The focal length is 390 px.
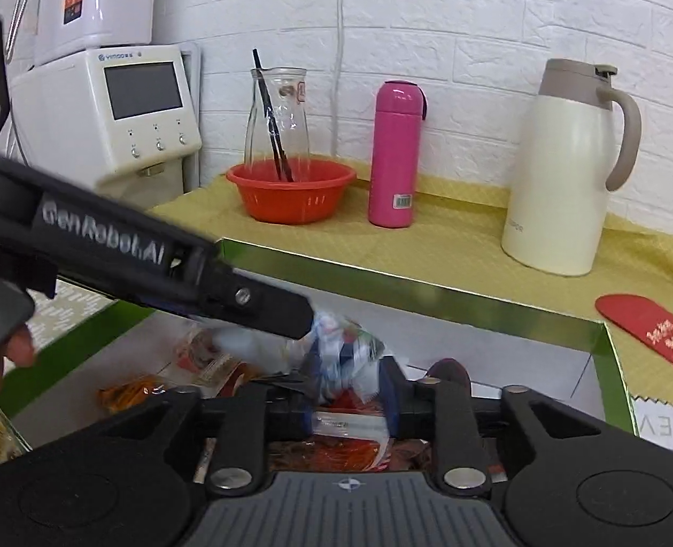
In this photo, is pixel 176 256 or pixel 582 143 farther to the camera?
pixel 582 143

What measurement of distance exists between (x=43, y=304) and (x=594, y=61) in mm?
722

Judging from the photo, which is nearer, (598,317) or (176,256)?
(176,256)

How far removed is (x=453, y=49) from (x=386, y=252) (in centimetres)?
31.2

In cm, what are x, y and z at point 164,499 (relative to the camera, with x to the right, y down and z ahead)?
(-2.5, 3.3, 4.8)

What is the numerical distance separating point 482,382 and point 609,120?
34.2cm

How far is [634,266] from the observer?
1.487 ft

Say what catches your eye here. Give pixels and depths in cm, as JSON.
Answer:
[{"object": "red basket", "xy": [290, 190], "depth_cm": 48.0}, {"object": "white dispenser", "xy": [135, 115], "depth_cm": 57.1}, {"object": "pink flask", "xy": [395, 152], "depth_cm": 50.0}, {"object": "packet", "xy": [343, 345], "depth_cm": 16.1}, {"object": "box", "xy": [402, 295], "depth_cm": 25.2}, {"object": "cream jug", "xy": [562, 174], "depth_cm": 39.0}]

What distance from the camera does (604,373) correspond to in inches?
7.20

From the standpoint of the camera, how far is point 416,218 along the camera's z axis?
0.567 meters

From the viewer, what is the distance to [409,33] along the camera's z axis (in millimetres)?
502

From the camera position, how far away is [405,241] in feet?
1.633

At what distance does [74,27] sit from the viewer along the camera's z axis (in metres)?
0.493

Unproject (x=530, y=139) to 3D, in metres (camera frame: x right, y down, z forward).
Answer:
(0.233, -0.162, 0.423)

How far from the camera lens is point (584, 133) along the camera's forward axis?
0.363 m

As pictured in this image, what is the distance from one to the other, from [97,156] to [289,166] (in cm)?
32.2

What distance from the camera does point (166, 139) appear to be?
2.074 feet

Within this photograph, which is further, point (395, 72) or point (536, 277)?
point (395, 72)
